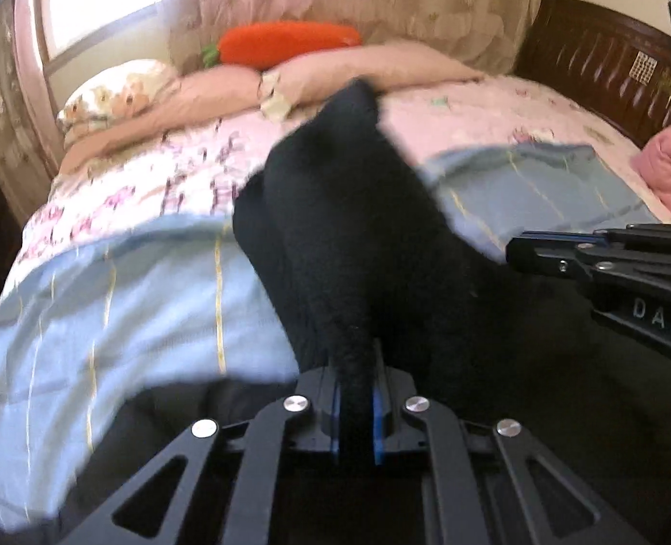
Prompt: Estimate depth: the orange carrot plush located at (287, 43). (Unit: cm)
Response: Depth: 70.2 centimeters.

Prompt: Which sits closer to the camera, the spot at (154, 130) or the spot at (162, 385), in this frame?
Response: The nearer one is the spot at (162, 385).

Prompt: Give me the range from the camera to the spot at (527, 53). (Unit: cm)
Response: Roughly 90.7 centimeters from the viewpoint.

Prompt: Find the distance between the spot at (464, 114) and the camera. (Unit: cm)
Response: I'd estimate 55.1 centimeters.

